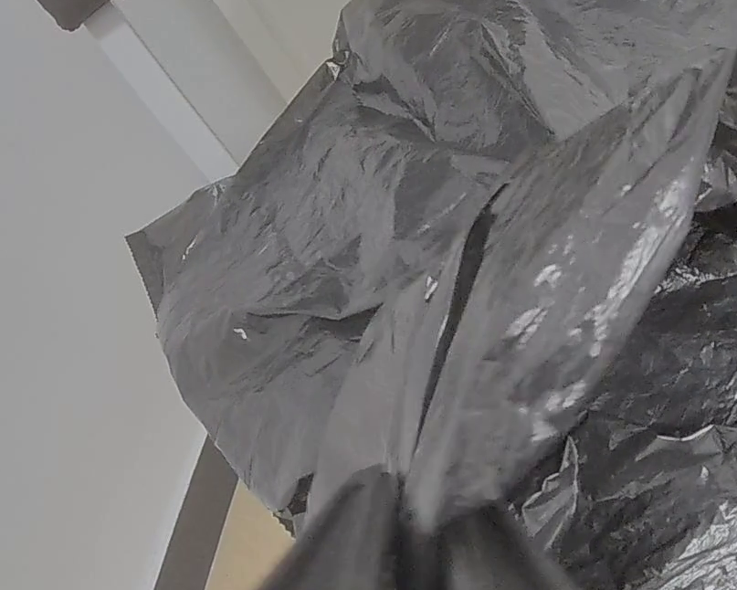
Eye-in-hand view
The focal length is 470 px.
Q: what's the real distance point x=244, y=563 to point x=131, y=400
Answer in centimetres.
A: 30.2 centimetres
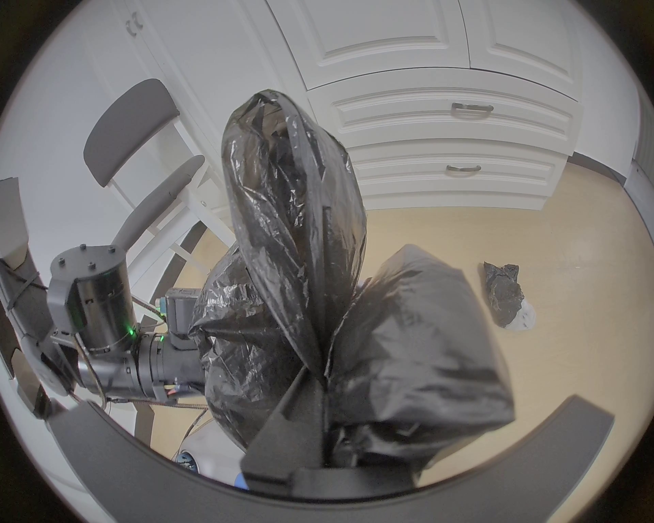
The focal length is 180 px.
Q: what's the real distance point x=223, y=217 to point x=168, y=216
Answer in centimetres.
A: 67.6 centimetres
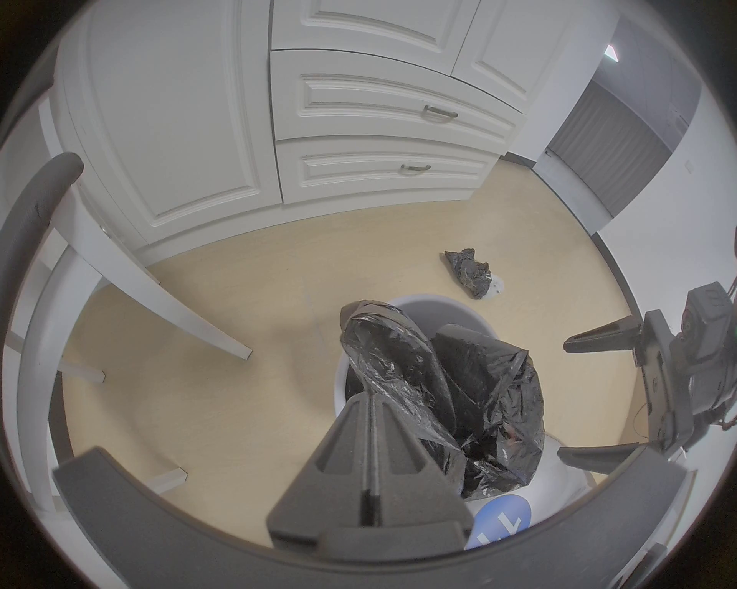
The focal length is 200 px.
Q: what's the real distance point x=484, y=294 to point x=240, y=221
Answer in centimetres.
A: 72.4 centimetres
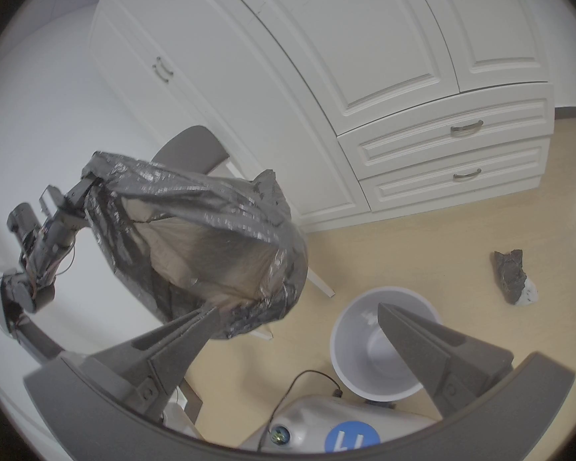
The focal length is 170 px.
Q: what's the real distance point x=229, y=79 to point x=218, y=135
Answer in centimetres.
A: 23.9 centimetres
